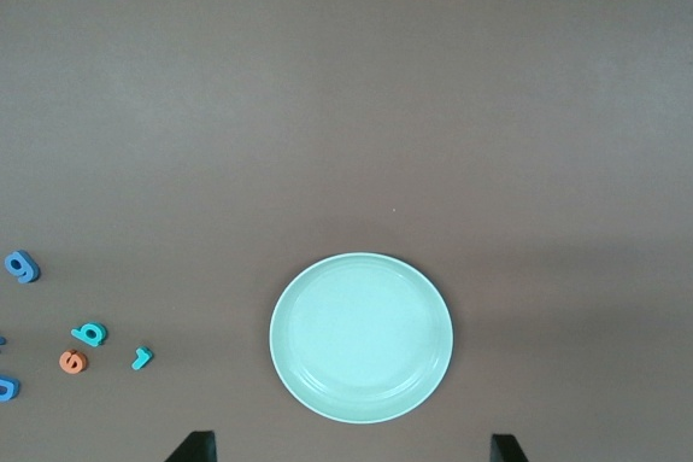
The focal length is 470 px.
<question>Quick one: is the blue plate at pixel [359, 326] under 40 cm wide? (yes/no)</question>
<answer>Yes</answer>
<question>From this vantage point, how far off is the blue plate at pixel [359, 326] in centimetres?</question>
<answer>52.2</answer>
